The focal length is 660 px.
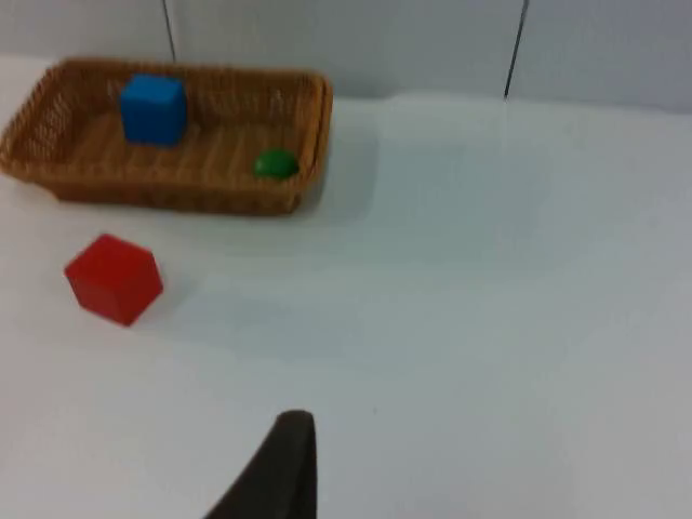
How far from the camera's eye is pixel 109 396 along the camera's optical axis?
19.37 inches

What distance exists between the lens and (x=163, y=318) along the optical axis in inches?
21.45

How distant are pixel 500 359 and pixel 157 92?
0.42m

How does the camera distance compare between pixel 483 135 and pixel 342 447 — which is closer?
pixel 342 447

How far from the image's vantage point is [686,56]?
2.353 feet

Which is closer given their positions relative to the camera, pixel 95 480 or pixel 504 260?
pixel 95 480

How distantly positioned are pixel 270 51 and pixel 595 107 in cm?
38.6

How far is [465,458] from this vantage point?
456 millimetres

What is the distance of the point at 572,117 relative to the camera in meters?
0.76

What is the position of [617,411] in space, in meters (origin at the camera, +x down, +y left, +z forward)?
(0.097, -0.199, 0.485)

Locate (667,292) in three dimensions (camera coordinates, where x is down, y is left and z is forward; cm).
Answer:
(1.2, -27.5, 56.8)

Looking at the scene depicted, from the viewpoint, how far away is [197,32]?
78.6cm

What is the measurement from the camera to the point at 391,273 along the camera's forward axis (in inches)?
22.93

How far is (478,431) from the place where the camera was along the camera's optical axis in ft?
1.55

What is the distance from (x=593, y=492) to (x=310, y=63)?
571 mm

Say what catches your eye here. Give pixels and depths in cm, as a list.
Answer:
- basket (65, 178): 58.1 cm

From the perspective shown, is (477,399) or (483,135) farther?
(483,135)

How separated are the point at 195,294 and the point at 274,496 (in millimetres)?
494
